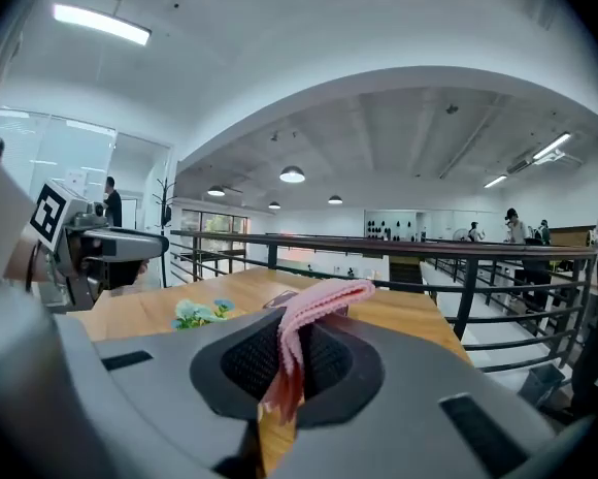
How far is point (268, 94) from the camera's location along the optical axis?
1.07 meters

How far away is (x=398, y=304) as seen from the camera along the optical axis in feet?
1.74

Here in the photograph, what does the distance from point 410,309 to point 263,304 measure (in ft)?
1.76

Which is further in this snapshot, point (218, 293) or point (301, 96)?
point (301, 96)

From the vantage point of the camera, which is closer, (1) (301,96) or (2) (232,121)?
(1) (301,96)

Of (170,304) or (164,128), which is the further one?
(164,128)

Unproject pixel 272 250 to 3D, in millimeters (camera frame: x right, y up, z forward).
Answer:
(-202, -84, 1185)

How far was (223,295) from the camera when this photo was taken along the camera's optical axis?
554 millimetres

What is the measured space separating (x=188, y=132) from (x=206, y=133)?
82.4cm

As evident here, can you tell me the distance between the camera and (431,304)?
1.628 feet

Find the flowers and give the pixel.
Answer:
[199,311]

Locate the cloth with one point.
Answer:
(313, 305)

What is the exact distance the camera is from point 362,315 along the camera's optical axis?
467mm

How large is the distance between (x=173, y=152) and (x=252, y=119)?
5.340 ft

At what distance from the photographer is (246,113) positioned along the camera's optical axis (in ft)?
3.94

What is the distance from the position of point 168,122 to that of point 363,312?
3.25 metres

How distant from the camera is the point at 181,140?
1875mm

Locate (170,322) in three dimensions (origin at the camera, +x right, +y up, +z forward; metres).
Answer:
(-0.347, -0.231, 0.324)

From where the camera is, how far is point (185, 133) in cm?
188.1
